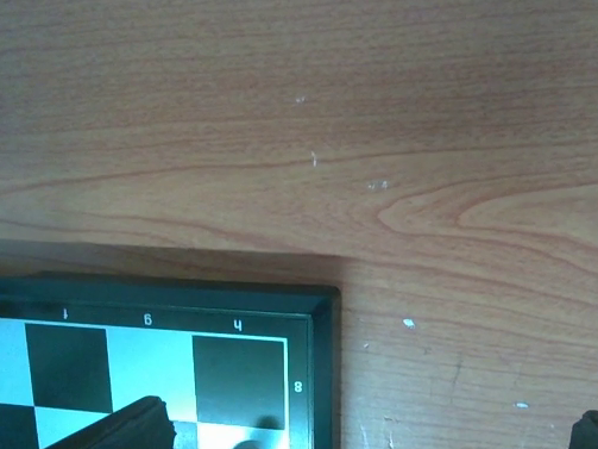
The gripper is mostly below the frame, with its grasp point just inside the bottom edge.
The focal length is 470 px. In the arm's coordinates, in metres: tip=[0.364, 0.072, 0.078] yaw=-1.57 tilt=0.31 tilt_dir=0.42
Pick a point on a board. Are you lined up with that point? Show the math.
Board: pixel (238, 359)
Spot straight below the gripper: (401, 332)
Offset right in the picture ≈ -0.052 m
Offset up in the picture ≈ -0.007 m
Picture right, in the arm's axes = (cos(yaw), sin(yaw)) = (cos(-1.57), sin(-1.57)) = (0.001, -1.000)
Picture up, in the arm's axes = (-sin(yaw), cos(yaw)) = (1.000, 0.001)
Move = offset right × picture right + offset up × picture up = -0.052 × (0.001, -1.000) + (-0.007) × (1.000, 0.001) = (-0.007, 0.052) m
New position = tip + move = (0.364, 0.072) + (-0.007, 0.052) = (0.357, 0.124) m
Length of the move = √((-0.007)² + 0.052²) = 0.052 m
Lined up (within 0.02 m)? 0.052 ≥ 0.02, so no
